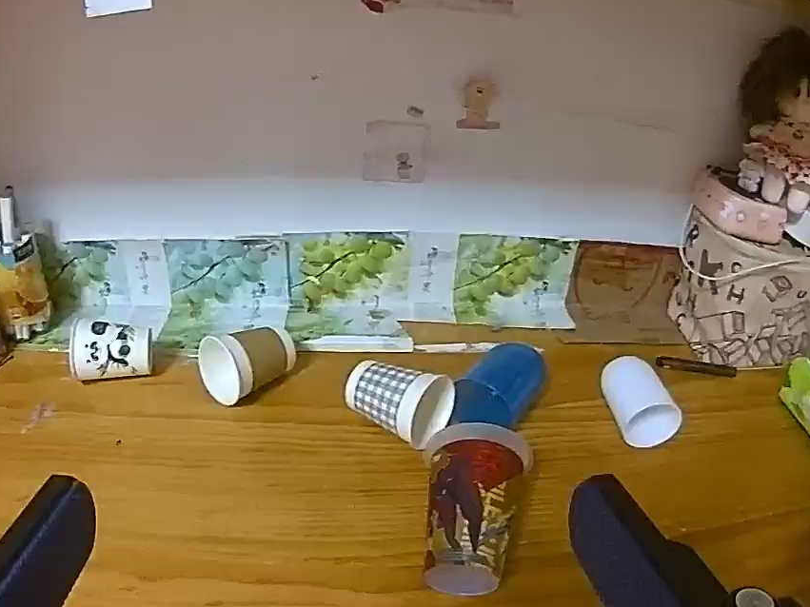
- Were this image turned on its side counterclockwise, would the brown paper cup located at (237, 362) be shown above or below the blue cup located at (496, 393)?
- below
- With pixel x growing to the right, is the x of the brown paper cup located at (237, 362) minus the x of the blue cup located at (496, 393) negative or positive?
- negative
